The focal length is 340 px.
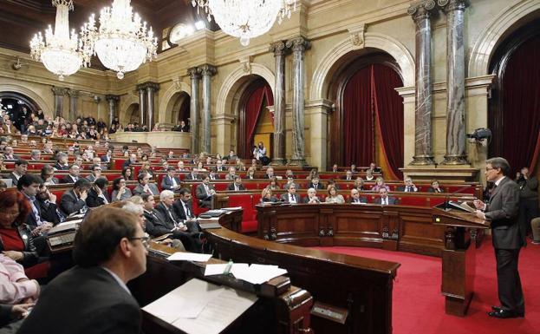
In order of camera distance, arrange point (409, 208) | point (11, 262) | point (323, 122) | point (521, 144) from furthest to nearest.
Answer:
point (323, 122) > point (521, 144) > point (409, 208) > point (11, 262)

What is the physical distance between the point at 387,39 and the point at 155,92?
11119 millimetres

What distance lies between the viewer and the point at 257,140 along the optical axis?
13938 millimetres

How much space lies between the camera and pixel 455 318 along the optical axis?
2877mm

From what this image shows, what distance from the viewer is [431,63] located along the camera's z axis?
27.8ft

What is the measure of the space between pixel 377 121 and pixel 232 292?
398 inches

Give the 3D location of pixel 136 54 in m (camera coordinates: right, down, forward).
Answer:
(-3.20, -2.70, 8.05)

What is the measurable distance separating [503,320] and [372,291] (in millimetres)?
1791

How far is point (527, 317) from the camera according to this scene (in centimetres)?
287

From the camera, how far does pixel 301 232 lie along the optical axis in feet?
18.3

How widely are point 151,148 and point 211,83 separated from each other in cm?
362

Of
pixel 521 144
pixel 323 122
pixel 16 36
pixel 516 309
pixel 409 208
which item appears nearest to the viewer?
pixel 516 309

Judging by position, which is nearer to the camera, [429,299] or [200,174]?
[429,299]

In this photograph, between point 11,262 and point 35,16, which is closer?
point 11,262

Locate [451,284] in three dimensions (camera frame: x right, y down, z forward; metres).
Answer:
(1.60, 1.04, 2.97)

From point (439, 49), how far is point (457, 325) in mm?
7726

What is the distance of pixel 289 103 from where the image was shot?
37.0 ft

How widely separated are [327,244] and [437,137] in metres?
4.91

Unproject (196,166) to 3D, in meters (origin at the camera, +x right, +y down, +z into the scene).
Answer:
(-2.16, -0.03, 9.85)

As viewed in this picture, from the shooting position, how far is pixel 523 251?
17.2 ft

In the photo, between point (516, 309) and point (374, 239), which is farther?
point (374, 239)

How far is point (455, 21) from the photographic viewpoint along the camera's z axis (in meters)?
7.82

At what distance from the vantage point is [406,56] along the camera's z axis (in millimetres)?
9078
